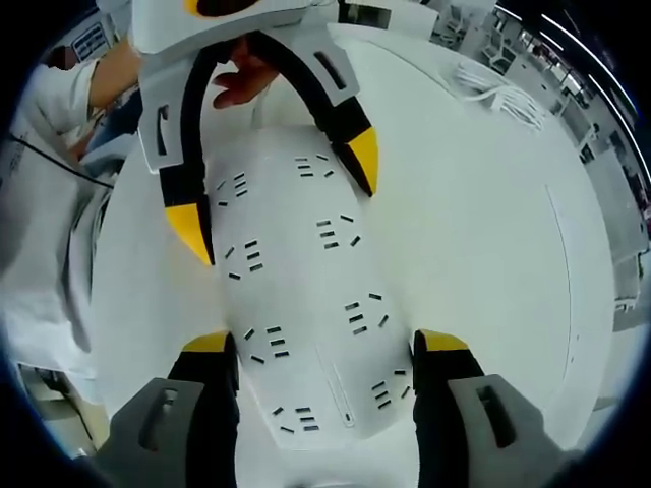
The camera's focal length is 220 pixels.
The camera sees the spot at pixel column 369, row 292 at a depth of 10.7 centimetres.
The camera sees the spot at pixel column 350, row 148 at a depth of 12.3 centimetres.
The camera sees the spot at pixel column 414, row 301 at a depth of 13.1 centimetres.
